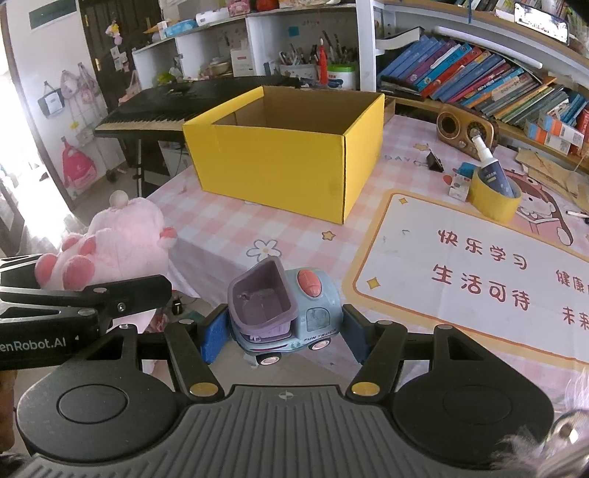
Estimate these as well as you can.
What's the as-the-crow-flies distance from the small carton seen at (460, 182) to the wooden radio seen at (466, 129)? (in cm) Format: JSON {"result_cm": 17.2}
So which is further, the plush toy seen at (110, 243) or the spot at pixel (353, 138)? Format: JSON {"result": "spot at pixel (353, 138)"}
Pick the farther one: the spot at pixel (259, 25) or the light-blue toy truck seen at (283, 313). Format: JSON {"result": "spot at pixel (259, 25)"}
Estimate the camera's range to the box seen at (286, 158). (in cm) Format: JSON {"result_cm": 30.6}
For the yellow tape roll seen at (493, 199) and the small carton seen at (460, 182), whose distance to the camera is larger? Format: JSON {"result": "small carton"}
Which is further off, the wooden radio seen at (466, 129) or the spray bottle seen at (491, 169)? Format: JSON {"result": "wooden radio"}
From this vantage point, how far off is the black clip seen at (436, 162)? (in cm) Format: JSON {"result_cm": 40.4}
